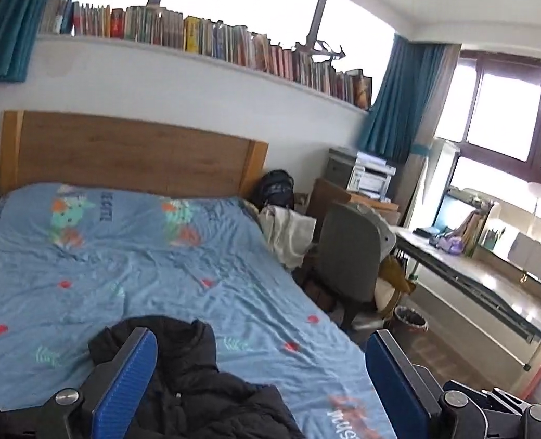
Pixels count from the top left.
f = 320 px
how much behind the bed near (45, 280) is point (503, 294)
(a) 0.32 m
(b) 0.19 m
(a)

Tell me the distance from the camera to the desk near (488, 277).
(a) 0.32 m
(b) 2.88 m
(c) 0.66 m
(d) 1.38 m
(d)

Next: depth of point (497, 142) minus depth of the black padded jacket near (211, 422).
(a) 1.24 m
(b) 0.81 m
(a)

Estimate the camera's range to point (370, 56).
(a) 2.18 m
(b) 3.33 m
(a)

